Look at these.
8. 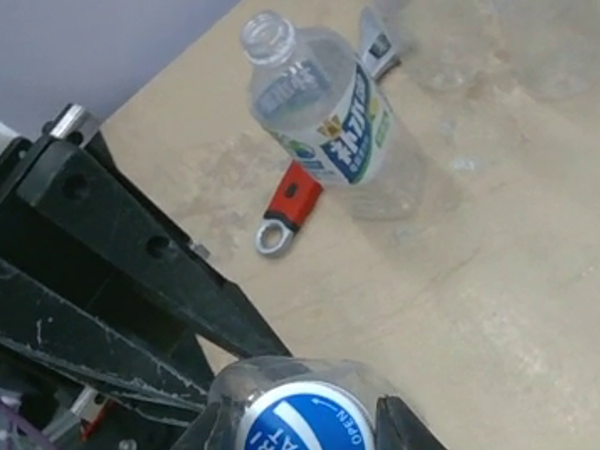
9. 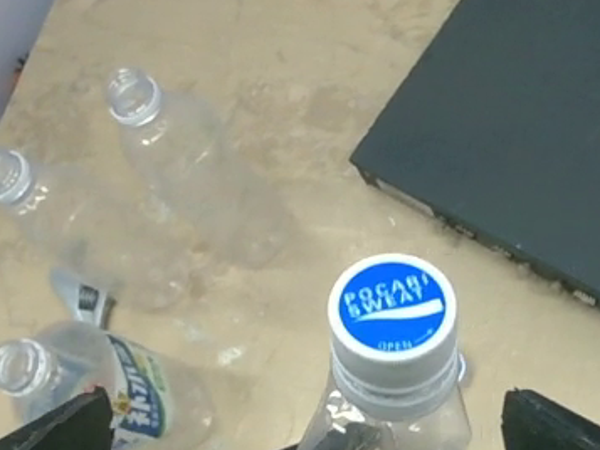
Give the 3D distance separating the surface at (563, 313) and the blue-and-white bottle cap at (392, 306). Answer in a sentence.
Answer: I get 36.7 centimeters.
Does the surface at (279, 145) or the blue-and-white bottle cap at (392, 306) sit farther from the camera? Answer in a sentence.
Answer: That would be the surface at (279, 145).
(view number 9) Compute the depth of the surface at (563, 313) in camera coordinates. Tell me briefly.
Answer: Somewhere near 49.3 centimeters.
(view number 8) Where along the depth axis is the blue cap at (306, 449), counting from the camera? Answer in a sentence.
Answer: It's about 13.6 centimeters away.
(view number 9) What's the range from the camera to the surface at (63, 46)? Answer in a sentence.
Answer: I'd estimate 75.0 centimeters.
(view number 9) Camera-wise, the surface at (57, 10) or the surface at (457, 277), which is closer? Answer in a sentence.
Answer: The closer one is the surface at (457, 277).
